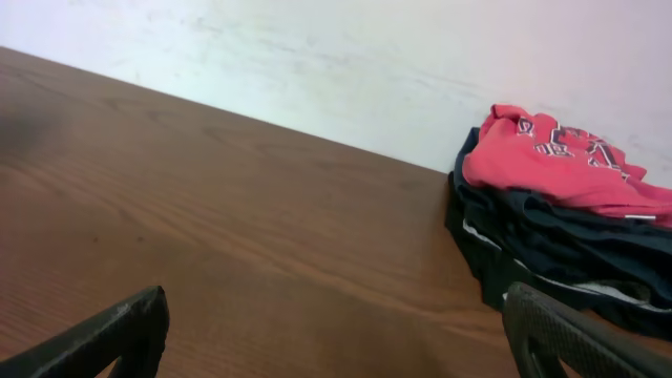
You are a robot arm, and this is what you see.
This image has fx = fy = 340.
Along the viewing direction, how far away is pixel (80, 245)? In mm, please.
Around 311 mm.

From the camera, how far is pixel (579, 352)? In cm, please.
Its depth is about 7 cm.

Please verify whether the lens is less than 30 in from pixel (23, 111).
yes

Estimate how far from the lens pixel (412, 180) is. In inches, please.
About 22 in from the camera.

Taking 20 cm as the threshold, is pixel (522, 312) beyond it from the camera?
no

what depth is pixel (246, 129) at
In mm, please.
602 mm or so.

